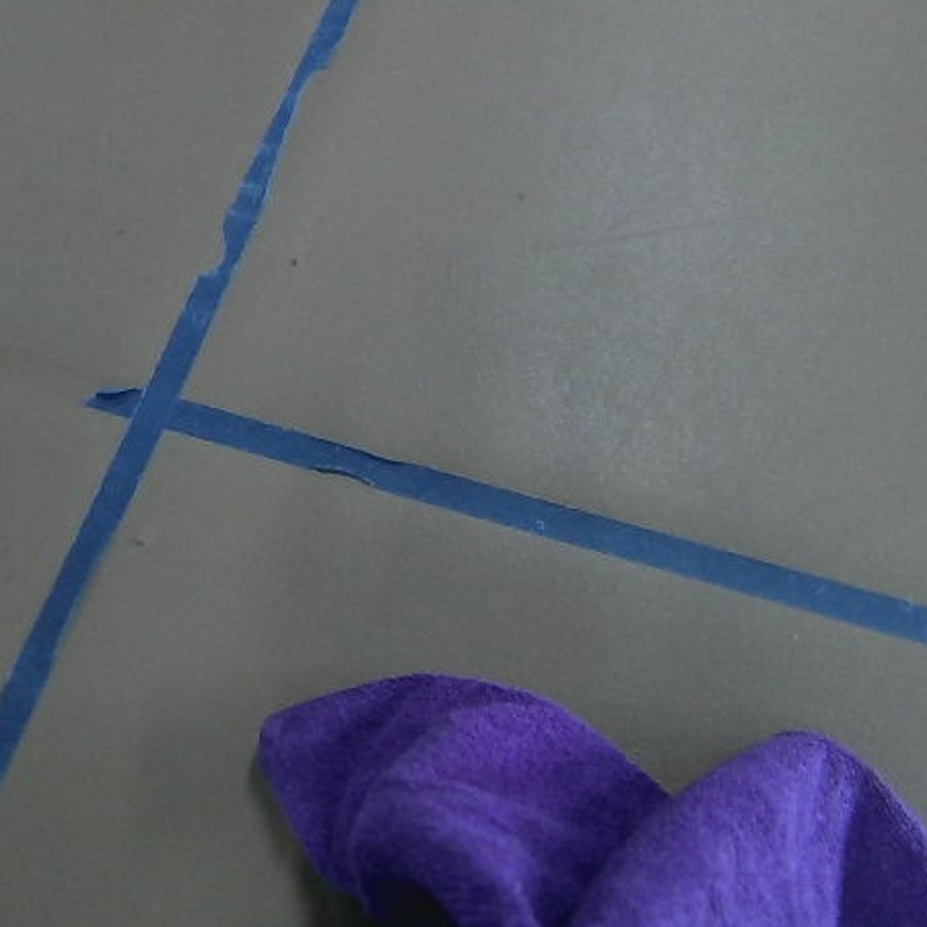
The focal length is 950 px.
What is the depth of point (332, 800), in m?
0.22
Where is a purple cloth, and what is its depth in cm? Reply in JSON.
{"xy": [458, 794], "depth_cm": 20.3}
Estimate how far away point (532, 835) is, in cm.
20.1
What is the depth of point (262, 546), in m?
0.25
